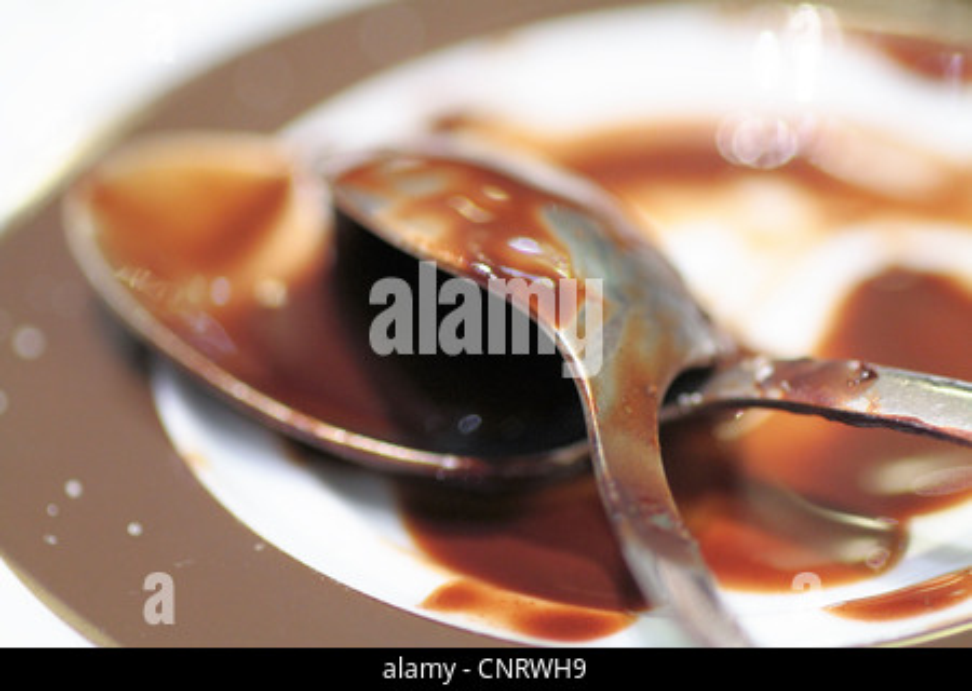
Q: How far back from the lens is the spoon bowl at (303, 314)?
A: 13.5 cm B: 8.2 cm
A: A
